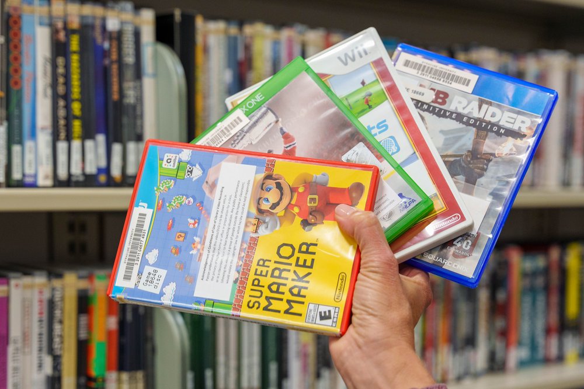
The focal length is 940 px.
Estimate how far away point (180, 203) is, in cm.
76.2
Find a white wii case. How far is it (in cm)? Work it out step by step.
Position in the image: (397, 120)
Endpoints: (337, 43), (456, 236)
Span in the image = sqrt((456 - 337)**2 + (236 - 43)**2) = 227 px
True span ~ 19.3 cm
Depth = focal length * true span / span in the image = 940 * 19.3 / 227 = 79.9 cm
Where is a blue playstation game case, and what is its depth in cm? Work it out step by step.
Position in the image: (475, 147)
Endpoints: (469, 65), (476, 284)
Span in the image = sqrt((476 - 469)**2 + (284 - 65)**2) = 219 px
True span ~ 19.0 cm
Depth = focal length * true span / span in the image = 940 * 19.0 / 219 = 81.6 cm
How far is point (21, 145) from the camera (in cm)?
88.3
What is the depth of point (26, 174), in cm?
88.6
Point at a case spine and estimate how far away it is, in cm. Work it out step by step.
Position in the image: (100, 97)
Endpoints: (100, 4), (101, 185)
Span in the image = sqrt((101 - 100)**2 + (185 - 4)**2) = 181 px
True span ~ 17.6 cm
Depth = focal length * true span / span in the image = 940 * 17.6 / 181 = 91.4 cm
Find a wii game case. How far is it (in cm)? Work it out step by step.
Position in the image: (241, 235)
Endpoints: (124, 226), (355, 245)
Span in the image = sqrt((355 - 124)**2 + (245 - 226)**2) = 232 px
True span ~ 18.4 cm
Depth = focal length * true span / span in the image = 940 * 18.4 / 232 = 74.6 cm
